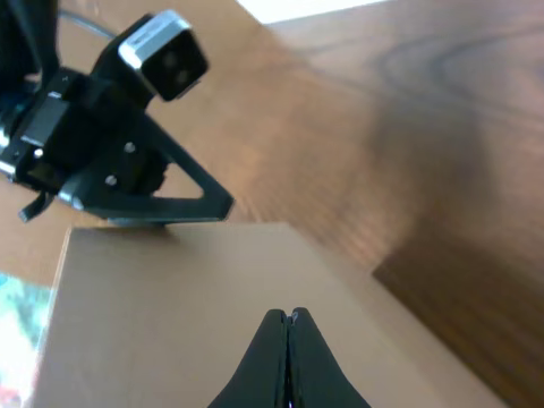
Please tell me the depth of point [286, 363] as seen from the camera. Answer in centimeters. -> 7.0
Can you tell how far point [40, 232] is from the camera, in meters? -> 0.821
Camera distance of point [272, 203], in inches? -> 18.6
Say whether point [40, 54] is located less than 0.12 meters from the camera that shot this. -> no
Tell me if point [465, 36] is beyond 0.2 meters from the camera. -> yes
